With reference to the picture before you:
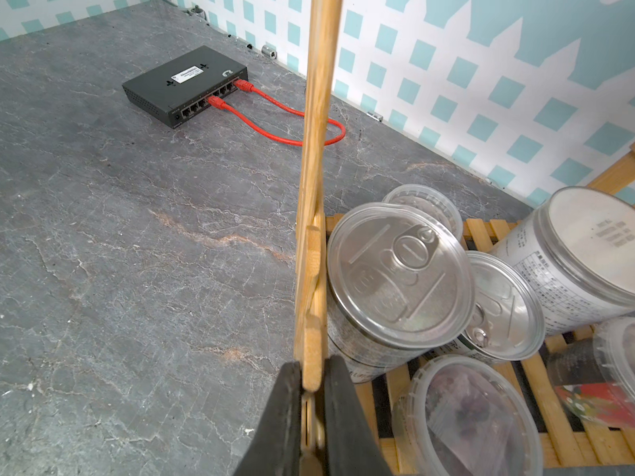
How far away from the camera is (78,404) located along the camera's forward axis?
20.9 centimetres

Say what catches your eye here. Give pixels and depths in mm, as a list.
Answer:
- tin (398,272): 139 mm

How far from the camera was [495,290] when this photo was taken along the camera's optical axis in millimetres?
206

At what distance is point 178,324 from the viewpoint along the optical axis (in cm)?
24.6

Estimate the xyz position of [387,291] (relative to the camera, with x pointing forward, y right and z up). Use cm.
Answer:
(13.3, 3.4, -2.4)

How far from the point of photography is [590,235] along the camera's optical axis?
193 millimetres

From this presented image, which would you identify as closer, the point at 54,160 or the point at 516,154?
the point at 54,160

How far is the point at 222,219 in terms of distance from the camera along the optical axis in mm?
309

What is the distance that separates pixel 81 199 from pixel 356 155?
1.155ft

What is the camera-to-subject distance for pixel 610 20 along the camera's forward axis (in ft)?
0.883

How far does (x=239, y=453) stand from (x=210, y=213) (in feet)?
0.723

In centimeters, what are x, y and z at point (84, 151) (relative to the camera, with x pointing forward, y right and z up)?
(34.1, -30.7, 10.6)

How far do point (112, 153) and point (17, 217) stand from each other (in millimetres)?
119

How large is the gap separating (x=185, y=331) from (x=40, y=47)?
1.928 ft

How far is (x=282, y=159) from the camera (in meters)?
0.371

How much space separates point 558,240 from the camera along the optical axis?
19.0 centimetres

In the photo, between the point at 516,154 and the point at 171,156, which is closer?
the point at 171,156

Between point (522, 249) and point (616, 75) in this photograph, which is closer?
point (522, 249)
